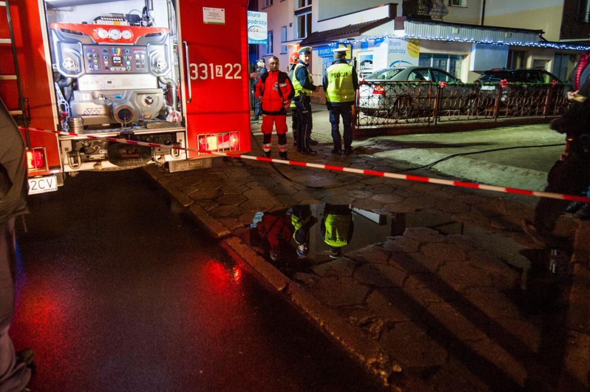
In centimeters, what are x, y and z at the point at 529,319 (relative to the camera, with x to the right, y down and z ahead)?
(165, 86, 285)

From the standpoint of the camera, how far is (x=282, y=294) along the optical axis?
10.5 ft

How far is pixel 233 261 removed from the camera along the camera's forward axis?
12.5 ft

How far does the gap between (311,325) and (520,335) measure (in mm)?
1384

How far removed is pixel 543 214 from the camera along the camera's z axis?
11.1 ft

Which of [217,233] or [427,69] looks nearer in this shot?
[217,233]

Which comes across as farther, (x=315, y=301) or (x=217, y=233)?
(x=217, y=233)

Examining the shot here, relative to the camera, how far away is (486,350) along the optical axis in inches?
99.5

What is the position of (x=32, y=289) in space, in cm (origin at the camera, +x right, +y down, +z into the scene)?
(-214, 75, 330)

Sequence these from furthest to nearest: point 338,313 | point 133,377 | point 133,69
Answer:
point 133,69 > point 338,313 > point 133,377

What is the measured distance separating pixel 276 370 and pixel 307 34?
79.9ft

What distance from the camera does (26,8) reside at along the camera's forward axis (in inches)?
150

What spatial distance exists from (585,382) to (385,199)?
3.19 metres

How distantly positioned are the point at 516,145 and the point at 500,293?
650 cm

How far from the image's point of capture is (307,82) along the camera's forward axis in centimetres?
736

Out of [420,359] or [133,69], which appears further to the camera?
[133,69]

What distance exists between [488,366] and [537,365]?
29cm

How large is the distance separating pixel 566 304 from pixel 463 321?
34.1 inches

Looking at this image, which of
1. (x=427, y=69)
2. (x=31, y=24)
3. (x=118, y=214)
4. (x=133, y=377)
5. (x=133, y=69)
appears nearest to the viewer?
(x=133, y=377)

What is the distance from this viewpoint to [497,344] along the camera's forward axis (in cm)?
258

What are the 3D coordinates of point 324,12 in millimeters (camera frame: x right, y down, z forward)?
(1742, -10988, 22191)

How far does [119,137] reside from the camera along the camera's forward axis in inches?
187

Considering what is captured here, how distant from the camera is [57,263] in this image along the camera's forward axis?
3.72 metres
